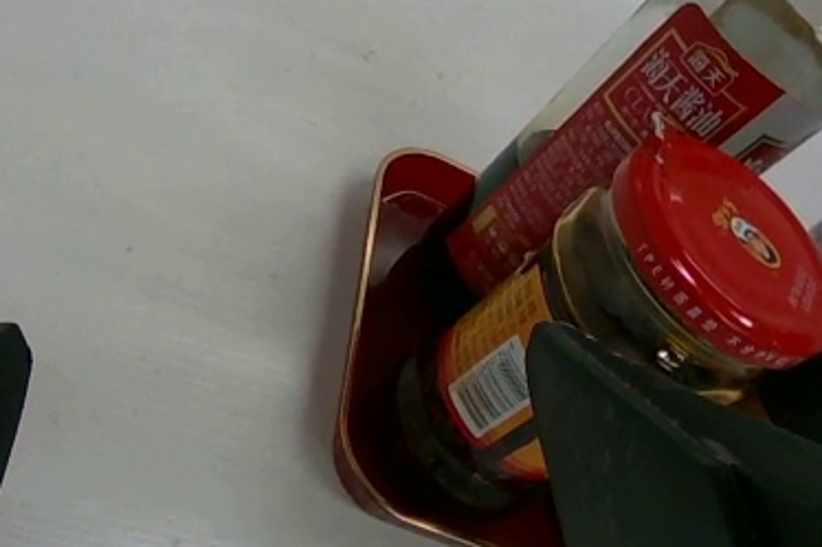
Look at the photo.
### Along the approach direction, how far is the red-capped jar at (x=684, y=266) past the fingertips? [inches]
The red-capped jar at (x=684, y=266): 1.4 inches.

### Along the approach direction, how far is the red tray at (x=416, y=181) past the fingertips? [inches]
The red tray at (x=416, y=181): 6.8 inches.

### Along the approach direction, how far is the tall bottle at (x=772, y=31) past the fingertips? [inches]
The tall bottle at (x=772, y=31): 4.0 inches.

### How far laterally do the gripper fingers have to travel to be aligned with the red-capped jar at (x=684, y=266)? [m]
It's 0.091 meters right.

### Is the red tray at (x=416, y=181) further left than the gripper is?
no

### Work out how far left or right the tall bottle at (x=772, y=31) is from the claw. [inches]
5.1 inches right.

